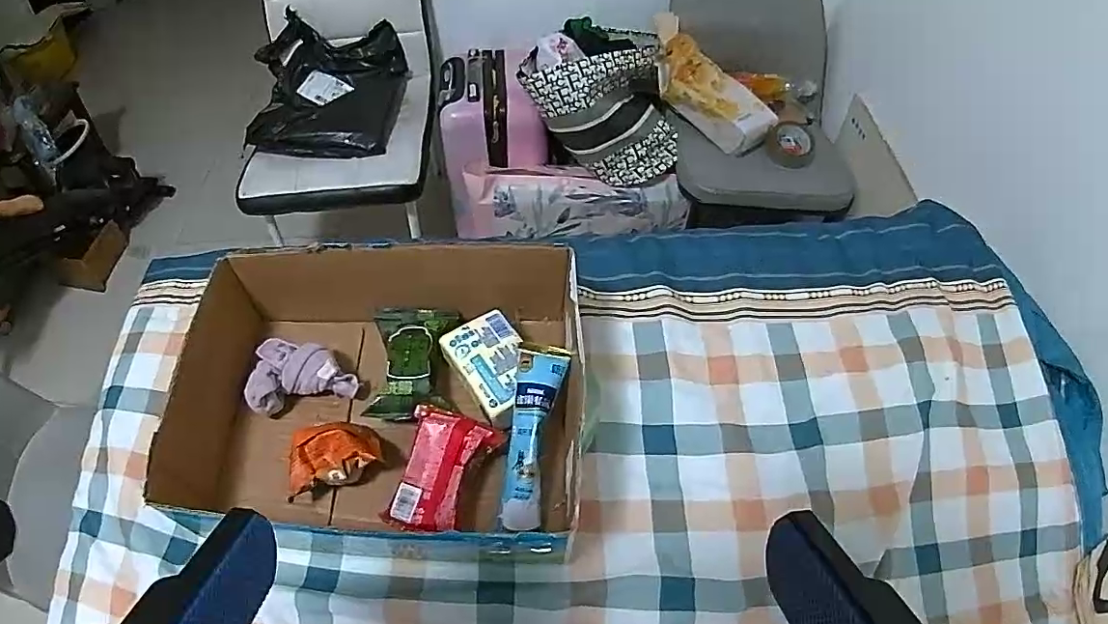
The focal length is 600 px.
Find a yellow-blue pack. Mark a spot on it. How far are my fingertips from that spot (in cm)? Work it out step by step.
Where the fingertips would meet: at (523, 507), depth ~ 12.9 cm
Yellow-blue pack: at (490, 365), depth ~ 50.4 cm
Forward = object depth - fingertip depth = 50.4 - 12.9 = 37.5 cm
Right of the fingertips ~ -2.4 cm
Down from the fingertips ~ -1.8 cm
Total distance = sqrt(forward**2 + right**2 + down**2) = sqrt(37.5**2 + (-2.4)**2 + (-1.8)**2) = 37.6 cm
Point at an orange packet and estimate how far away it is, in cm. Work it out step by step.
Position in the image: (336, 454)
Edges: (323, 423), (341, 486)
Size in pixels = sqrt((341 - 323)**2 + (486 - 423)**2) = 66 px
Physical size ~ 5.5 cm
Distance = focal length * physical size / size in pixels = 600 * 5.5 / 66 = 50.0 cm
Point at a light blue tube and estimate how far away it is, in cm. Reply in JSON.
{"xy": [534, 447], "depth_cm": 46.1}
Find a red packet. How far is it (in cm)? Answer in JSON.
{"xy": [439, 468], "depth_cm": 46.3}
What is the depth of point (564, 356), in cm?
48.5
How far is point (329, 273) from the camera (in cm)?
53.5
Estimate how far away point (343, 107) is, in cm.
120.5
